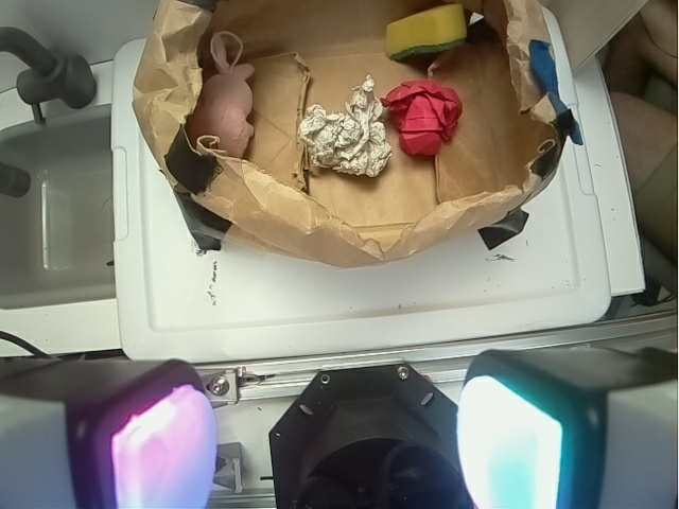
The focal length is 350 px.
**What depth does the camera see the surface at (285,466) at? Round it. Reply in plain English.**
The z-distance from the camera to the surface at (285,466) is 26 centimetres.

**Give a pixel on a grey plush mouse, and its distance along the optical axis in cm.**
I can't find the grey plush mouse in this picture.

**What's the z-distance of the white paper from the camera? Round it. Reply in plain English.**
The image puts the white paper at a depth of 25 centimetres.

